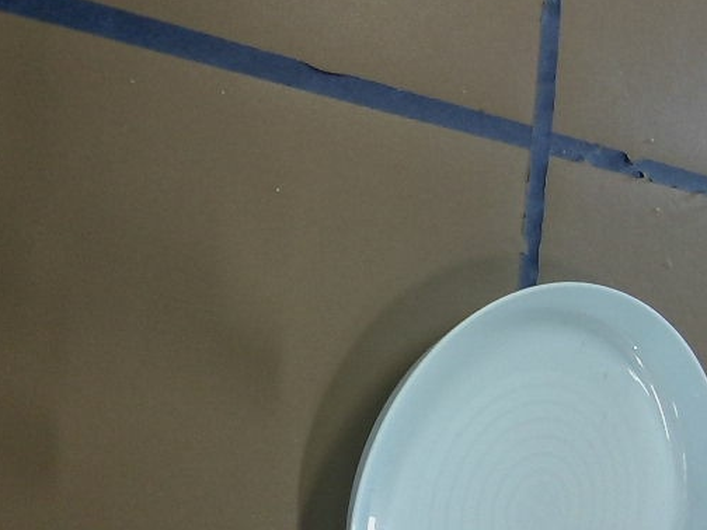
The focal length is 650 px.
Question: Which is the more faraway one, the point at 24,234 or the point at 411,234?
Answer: the point at 411,234

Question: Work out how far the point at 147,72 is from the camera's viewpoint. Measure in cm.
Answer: 20.6 cm

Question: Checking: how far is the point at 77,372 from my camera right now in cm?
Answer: 19.6 cm

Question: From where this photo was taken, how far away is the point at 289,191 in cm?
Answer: 22.4 cm

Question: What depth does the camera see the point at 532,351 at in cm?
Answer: 25.9 cm

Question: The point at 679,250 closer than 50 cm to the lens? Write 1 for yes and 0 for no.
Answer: 1

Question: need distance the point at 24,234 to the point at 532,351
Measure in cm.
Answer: 18.5 cm

